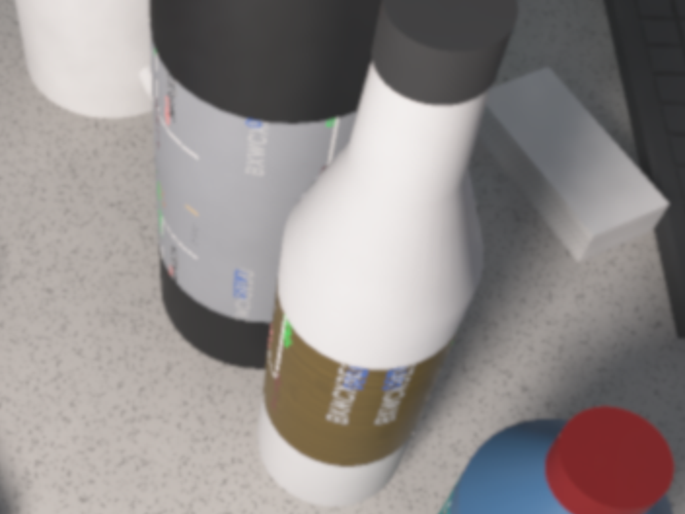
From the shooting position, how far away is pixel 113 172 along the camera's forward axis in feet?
1.649

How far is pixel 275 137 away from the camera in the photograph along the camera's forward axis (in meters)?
0.330

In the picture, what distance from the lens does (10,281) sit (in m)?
0.461

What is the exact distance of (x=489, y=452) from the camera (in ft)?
1.081

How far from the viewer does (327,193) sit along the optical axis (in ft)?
0.978

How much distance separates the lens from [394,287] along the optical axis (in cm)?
29.9

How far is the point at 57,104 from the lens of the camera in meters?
0.523

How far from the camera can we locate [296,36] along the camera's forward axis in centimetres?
29.6

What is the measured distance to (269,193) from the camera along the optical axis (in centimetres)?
35.2
